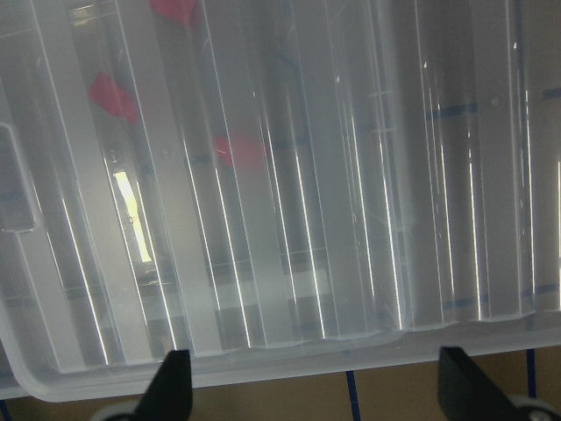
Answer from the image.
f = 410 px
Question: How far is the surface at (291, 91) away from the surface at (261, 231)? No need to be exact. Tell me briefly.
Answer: About 11 cm, straight-line.

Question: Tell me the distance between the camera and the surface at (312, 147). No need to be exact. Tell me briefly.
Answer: Maybe 31 cm.

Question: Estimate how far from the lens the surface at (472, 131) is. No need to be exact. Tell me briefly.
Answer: Depth: 30 cm.

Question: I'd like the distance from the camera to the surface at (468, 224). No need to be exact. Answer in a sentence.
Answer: I'd estimate 32 cm.

